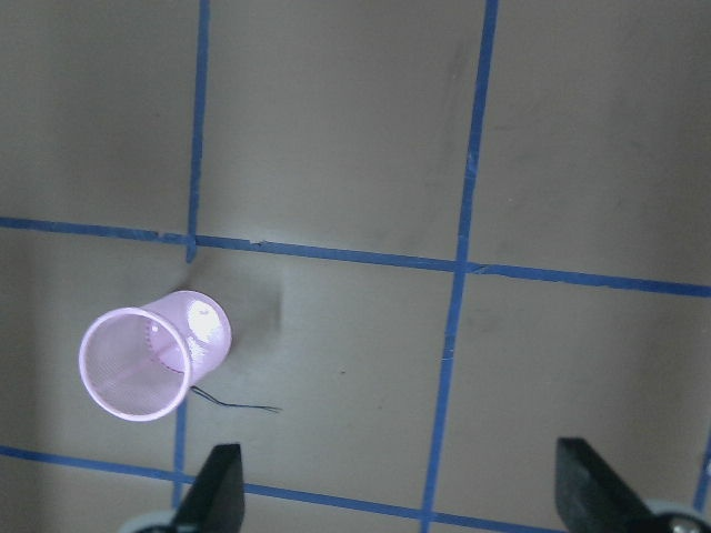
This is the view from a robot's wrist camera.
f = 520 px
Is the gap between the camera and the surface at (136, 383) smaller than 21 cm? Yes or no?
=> no
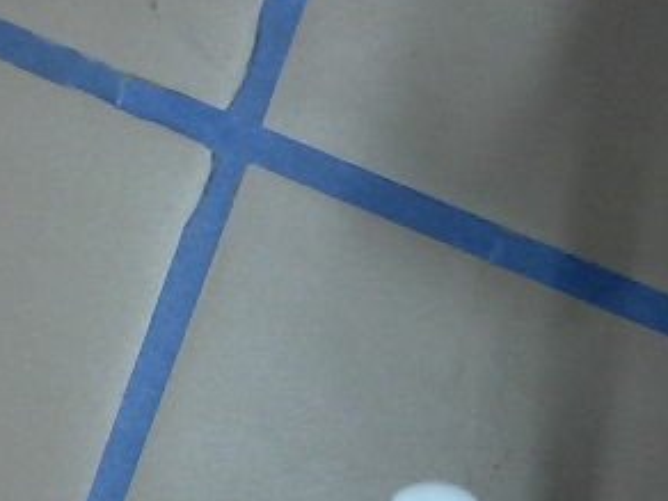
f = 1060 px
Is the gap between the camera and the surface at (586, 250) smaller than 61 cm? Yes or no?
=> yes
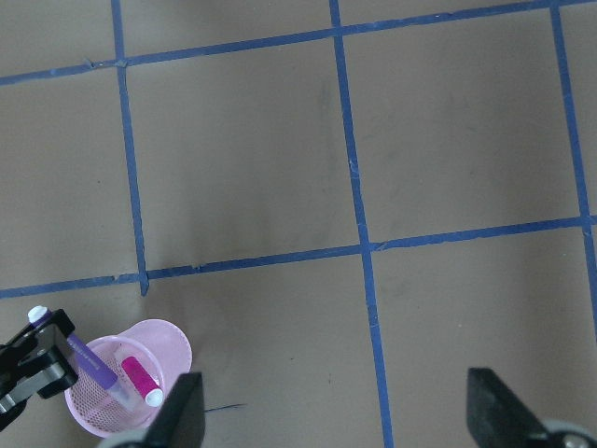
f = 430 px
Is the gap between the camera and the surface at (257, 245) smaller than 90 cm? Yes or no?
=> yes
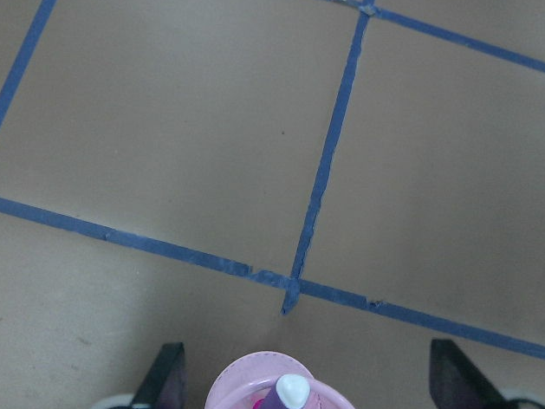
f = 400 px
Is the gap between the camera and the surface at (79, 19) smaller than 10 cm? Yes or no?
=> no
